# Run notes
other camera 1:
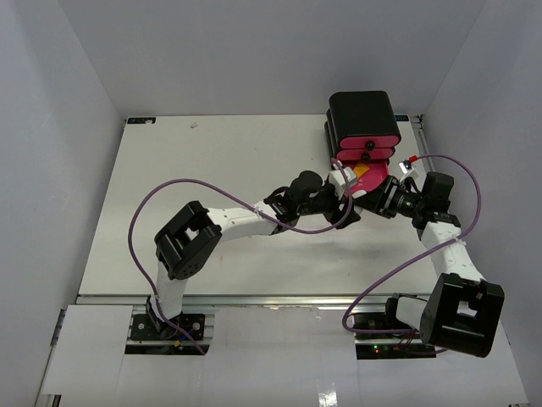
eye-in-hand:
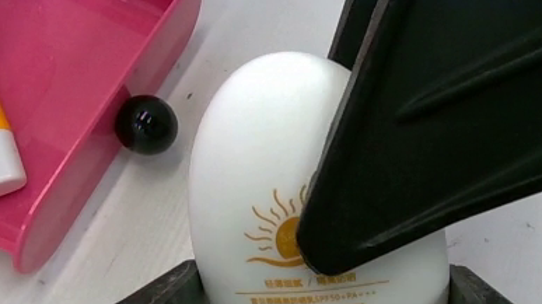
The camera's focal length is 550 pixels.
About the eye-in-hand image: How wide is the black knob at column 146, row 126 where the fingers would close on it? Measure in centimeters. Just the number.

2.9

